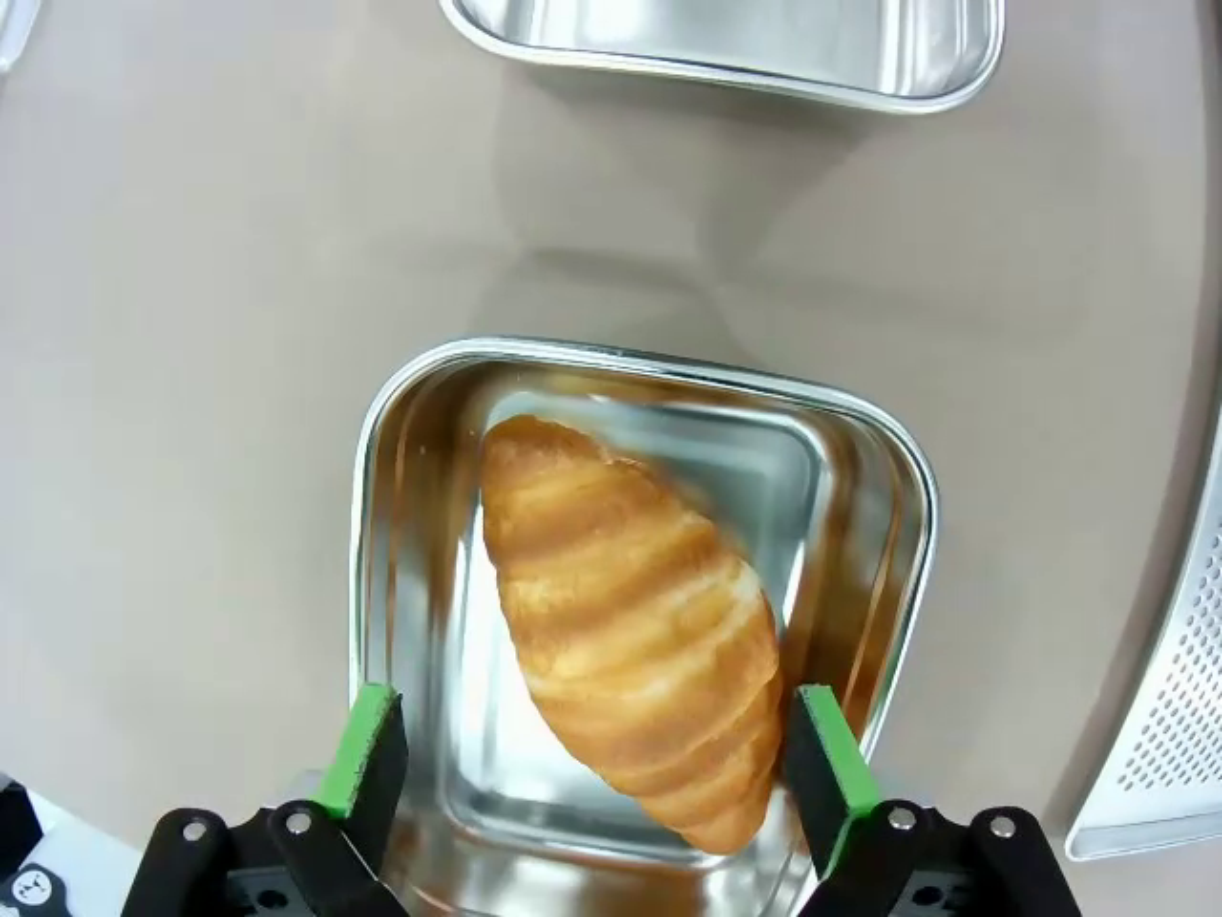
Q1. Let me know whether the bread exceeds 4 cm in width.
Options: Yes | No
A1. Yes

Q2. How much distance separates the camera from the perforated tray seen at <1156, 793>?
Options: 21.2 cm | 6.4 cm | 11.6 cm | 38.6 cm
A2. 21.2 cm

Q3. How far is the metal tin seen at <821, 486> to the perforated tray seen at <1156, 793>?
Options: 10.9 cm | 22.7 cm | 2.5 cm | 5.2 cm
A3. 22.7 cm

